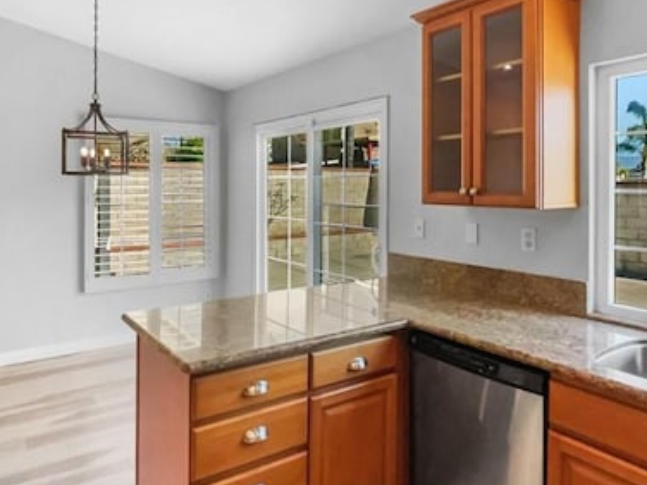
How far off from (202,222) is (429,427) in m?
3.73

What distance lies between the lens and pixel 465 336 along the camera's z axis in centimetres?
215

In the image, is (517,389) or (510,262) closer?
(517,389)

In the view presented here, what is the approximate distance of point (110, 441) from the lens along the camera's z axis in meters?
3.21

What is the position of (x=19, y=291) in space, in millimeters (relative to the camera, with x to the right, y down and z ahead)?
(-2407, 391, 4656)

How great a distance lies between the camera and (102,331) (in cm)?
509

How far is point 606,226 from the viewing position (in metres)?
2.56

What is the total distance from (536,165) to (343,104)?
1833mm

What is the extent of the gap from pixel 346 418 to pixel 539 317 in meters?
0.94

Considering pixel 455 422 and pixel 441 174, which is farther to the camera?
pixel 441 174

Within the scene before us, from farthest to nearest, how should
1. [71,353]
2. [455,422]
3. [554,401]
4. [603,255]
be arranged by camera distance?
[71,353] > [603,255] > [455,422] > [554,401]

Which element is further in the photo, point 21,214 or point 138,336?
point 21,214

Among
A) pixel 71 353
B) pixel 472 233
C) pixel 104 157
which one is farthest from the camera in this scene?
pixel 71 353

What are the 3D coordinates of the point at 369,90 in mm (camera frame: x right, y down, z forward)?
(270, -909, 3768)

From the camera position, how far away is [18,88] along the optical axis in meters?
4.64

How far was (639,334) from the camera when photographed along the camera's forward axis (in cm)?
227

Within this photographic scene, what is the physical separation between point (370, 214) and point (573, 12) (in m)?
1.64

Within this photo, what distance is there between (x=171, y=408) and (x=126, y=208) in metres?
3.52

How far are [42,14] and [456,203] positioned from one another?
340 cm

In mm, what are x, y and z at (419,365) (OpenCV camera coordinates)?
(376, 490, 2360)

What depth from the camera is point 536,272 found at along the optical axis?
2.76m

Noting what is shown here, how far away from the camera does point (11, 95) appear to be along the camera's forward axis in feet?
15.1

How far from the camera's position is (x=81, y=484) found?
272 cm
